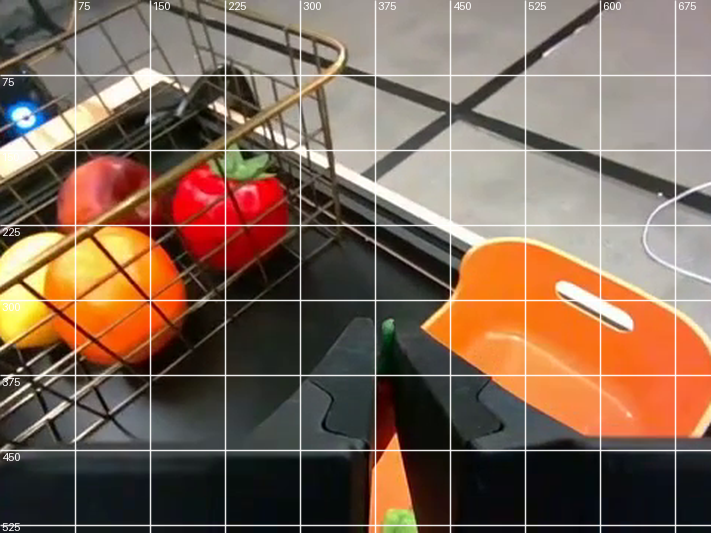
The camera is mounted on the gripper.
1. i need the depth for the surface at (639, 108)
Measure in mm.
Its depth is about 1635 mm.
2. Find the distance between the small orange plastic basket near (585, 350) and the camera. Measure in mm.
I'd say 214 mm.
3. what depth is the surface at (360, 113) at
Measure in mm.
1939 mm or so.
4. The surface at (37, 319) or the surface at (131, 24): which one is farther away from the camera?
It would be the surface at (131, 24).
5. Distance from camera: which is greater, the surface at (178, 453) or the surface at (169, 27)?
The surface at (169, 27) is further away.
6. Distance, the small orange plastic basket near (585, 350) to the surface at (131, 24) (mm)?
Roughly 3499 mm.
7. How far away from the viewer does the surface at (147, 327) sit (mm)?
Its depth is about 248 mm.
